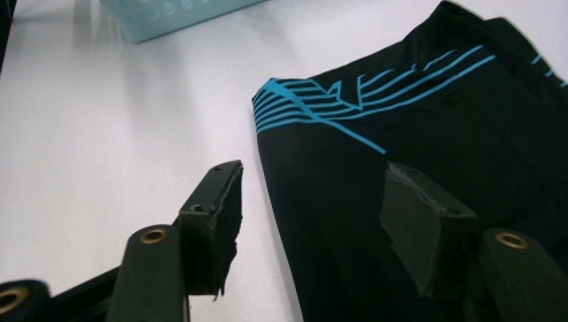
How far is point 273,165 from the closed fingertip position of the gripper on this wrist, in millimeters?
47

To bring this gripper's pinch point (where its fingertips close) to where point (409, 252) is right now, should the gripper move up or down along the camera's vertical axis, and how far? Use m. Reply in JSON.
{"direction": "down", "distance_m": 0.019}

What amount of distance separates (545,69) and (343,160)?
13.1 cm

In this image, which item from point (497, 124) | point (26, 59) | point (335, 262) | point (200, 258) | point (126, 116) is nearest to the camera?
point (200, 258)

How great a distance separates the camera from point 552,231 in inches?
4.58

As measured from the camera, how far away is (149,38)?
0.25 metres

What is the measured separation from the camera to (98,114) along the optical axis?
217 millimetres

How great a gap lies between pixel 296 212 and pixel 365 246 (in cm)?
3.5

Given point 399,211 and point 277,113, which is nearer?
point 399,211

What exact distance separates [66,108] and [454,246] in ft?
0.89

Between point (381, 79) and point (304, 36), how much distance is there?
0.09m

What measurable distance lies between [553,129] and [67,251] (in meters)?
0.26

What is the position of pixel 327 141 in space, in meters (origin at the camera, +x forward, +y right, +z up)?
(0.158, 0.024, 0.010)

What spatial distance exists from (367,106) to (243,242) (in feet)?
0.34

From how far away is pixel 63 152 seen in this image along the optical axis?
20.2cm

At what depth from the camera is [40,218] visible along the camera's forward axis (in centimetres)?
17.6

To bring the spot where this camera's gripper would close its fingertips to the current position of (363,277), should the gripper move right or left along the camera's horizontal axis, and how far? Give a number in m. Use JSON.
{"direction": "right", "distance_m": 0.024}

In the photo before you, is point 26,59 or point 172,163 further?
point 26,59

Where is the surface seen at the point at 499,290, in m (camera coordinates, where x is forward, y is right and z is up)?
(0.052, 0.039, -0.023)

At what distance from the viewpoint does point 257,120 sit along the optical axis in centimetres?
17.4

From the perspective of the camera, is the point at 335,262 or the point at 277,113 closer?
the point at 335,262

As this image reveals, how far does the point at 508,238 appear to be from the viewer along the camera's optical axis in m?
0.06

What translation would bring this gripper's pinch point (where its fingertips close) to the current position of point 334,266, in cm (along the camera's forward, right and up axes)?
(1.0, 1.3, -3.8)

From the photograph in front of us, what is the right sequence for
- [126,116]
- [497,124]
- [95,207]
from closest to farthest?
1. [497,124]
2. [95,207]
3. [126,116]

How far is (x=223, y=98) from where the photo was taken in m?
0.21

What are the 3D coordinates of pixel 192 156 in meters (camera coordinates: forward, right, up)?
(0.185, -0.058, 0.003)

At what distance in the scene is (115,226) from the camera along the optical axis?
16.6 centimetres
